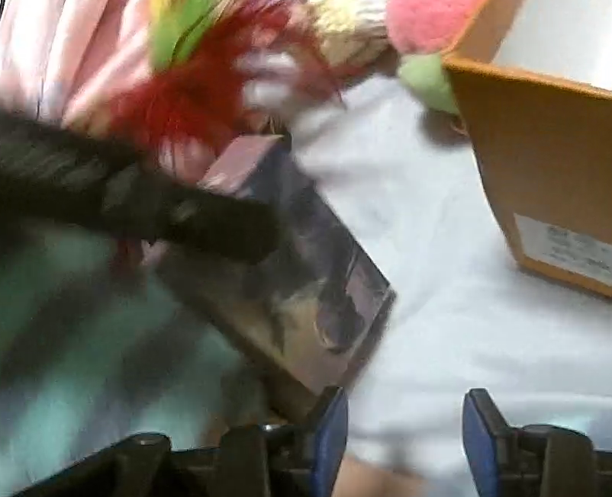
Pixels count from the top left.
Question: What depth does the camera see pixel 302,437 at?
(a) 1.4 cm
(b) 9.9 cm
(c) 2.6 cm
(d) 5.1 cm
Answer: b

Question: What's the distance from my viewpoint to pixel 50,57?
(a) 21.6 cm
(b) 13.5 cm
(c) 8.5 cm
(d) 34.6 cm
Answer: d

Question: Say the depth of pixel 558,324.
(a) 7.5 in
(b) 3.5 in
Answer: a

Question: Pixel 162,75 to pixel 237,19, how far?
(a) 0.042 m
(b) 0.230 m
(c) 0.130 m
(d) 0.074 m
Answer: a

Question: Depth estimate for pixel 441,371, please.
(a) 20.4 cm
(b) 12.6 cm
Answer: a

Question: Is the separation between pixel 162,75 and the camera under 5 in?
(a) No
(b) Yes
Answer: a

